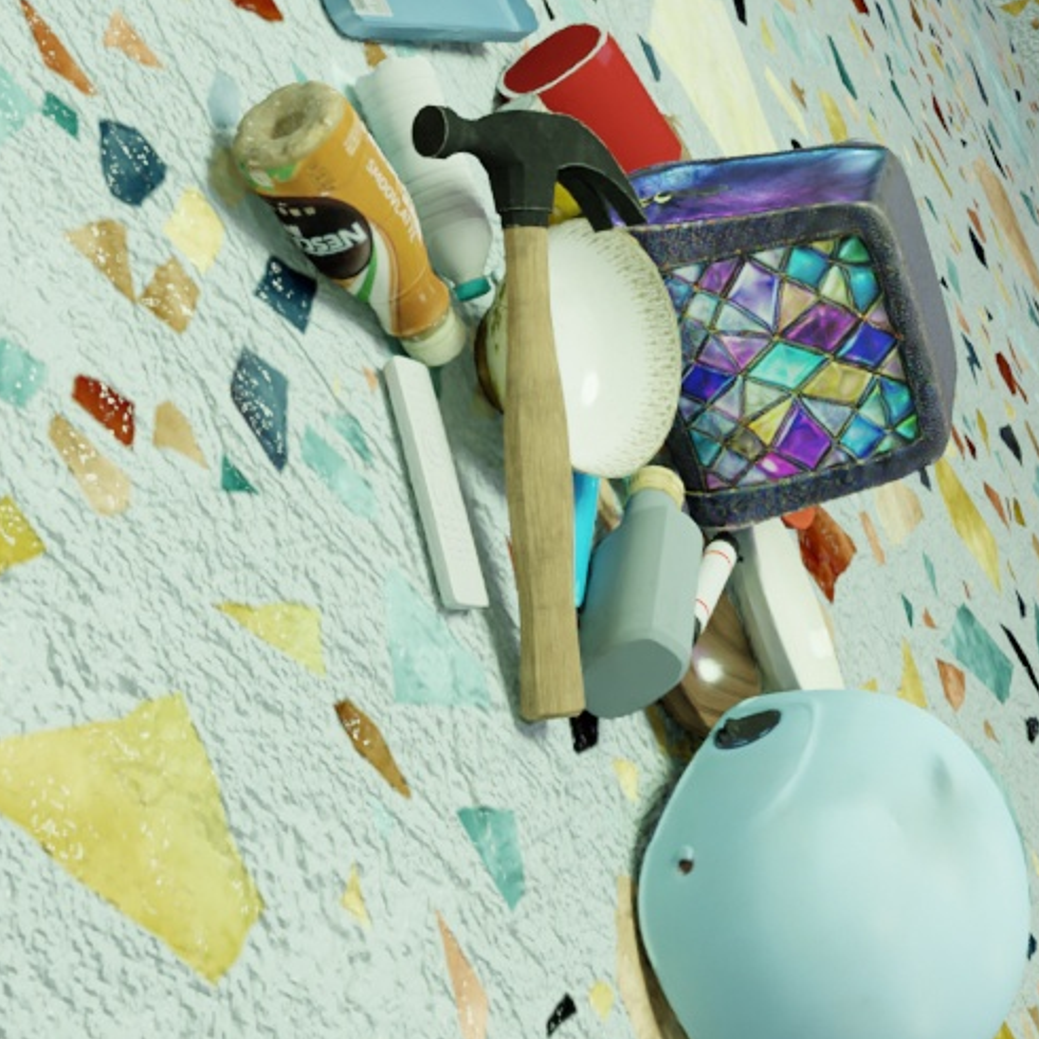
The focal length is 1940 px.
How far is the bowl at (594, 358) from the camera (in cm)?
107.5
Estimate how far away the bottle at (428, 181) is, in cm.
106.0
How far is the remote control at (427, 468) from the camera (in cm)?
96.5
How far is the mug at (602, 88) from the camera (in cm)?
128.1
